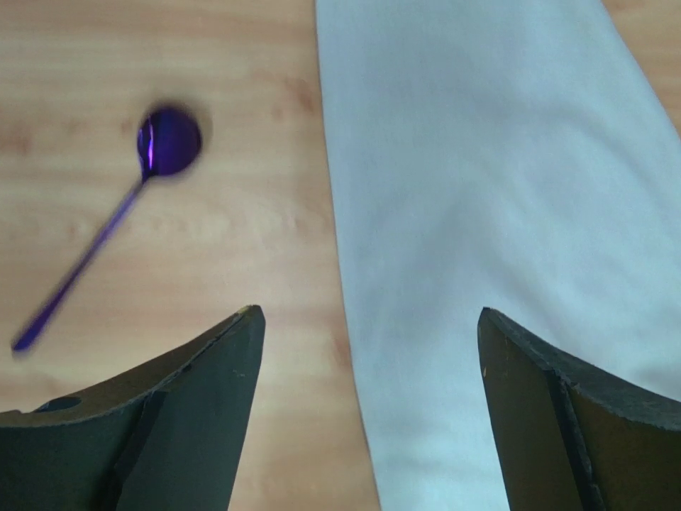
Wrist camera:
[INFO] the spoon at pixel (115, 218) depth value: 32.3 cm.
[INFO] range to the spot at (643, 51): 31.2 cm.
[INFO] distance the spoon at pixel (115, 218) to the spot at (42, 243): 5.2 cm.
[INFO] range to the spot at (610, 235): 33.6 cm.
